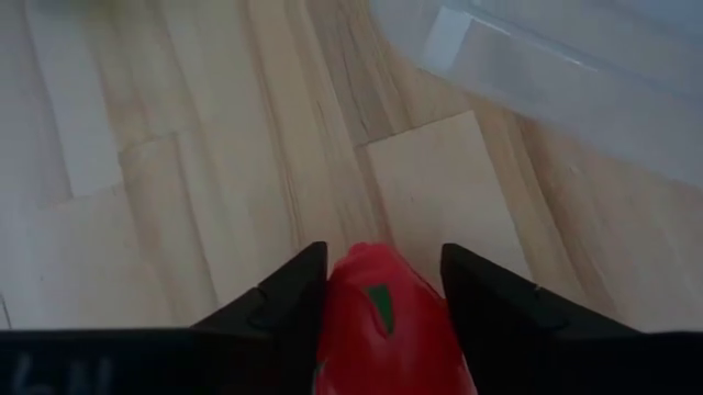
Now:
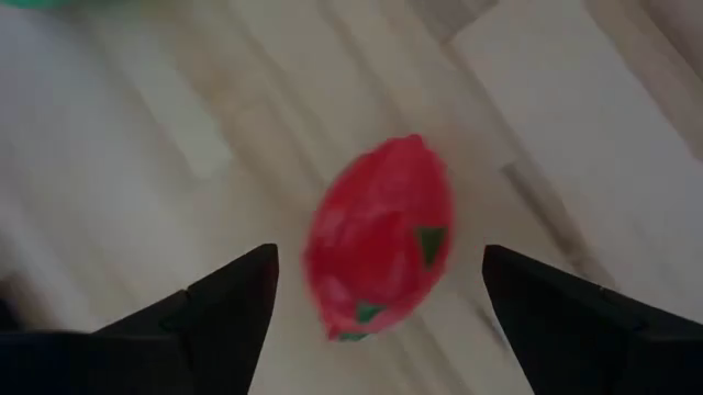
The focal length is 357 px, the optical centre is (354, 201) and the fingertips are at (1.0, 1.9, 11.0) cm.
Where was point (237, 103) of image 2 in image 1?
[146, 136]
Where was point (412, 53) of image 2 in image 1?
[328, 145]
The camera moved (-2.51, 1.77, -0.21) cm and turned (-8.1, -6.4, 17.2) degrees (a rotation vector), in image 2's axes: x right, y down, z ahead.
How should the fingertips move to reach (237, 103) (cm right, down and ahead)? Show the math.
Same point in image 1: (146, 136)
Lens distortion: small
With the camera's turn undone = (146, 136) rotated by (8.1, 6.4, -17.2) degrees = (175, 146)
Parallax in x = 175 - 237 = -62 px
Pixels from centre = 175 - 354 = -179 px
Depth = (focal length * move right - pixels from centre * move ahead) / parallax = (357 * (-2.51) - (-179) * (-0.21)) / (-62) = (-896.07 - 37.59) / (-62) = -933.66 / (-62) = 15.1 cm
Right of the camera = (x - centre x) * depth / focal length = (237 - 354) * 15.1 / 357 = -4.9 cm
Down from the camera = (y - centre y) * depth / focal length = (103 - 201) * 15.1 / 357 = -4.1 cm
Offset = (right, down, depth) - fingertips = (-4.9, -4.1, 15.1) - (1.0, 1.9, 11.0) = (-5.9, -6.0, 4.1) cm
Is that point where the fingertips would close? no
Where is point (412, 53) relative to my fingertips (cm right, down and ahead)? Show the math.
Same point in image 1: (328, 145)
Lens distortion: small
With the camera's turn undone = (328, 145) rotated by (8.1, 6.4, -17.2) degrees = (344, 97)
Parallax in x = 344 - 412 = -68 px
Pixels from centre = 344 - 354 = -10 px
Depth = (focal length * move right - pixels from centre * move ahead) / parallax = (357 * (-2.51) - (-10) * (-0.21)) / (-68) = (-896.07 - 2.1) / (-68) = -898.17 / (-68) = 13.2 cm
Right of the camera = (x - centre x) * depth / focal length = (412 - 354) * 13.2 / 357 = 2.1 cm
Down from the camera = (y - centre y) * depth / focal length = (53 - 201) * 13.2 / 357 = -5.5 cm
Offset = (right, down, depth) - fingertips = (2.1, -5.5, 13.2) - (1.0, 1.9, 11.0) = (1.1, -7.4, 2.2) cm
Is that point where the fingertips would close? no
